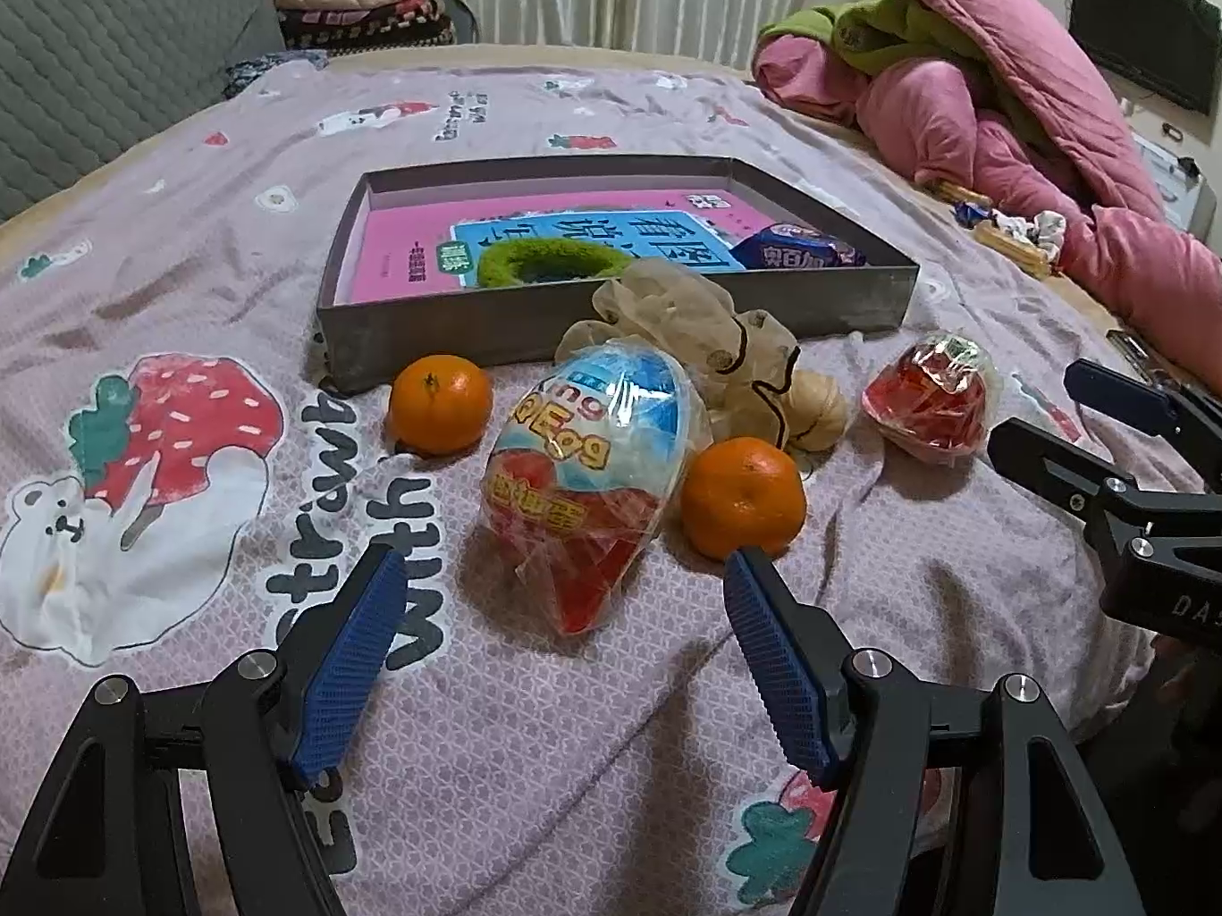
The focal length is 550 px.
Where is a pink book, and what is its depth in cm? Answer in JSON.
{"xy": [401, 242], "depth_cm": 32.1}
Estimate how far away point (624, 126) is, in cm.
61.0
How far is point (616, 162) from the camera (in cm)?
40.6
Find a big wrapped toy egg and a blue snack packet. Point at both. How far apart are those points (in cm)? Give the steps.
Big wrapped toy egg: pixel (589, 474), depth: about 12.8 cm
Blue snack packet: pixel (799, 248), depth: about 26.3 cm
Difference across the image: about 15.2 cm
Depth difference = 26.3 - 12.8 = 13.5 cm
Straight-line distance = sqrt(difference across the image^2 + depth difference^2) = sqrt(15.2^2 + 13.5^2) = 20.3 cm
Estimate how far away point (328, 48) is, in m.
1.508
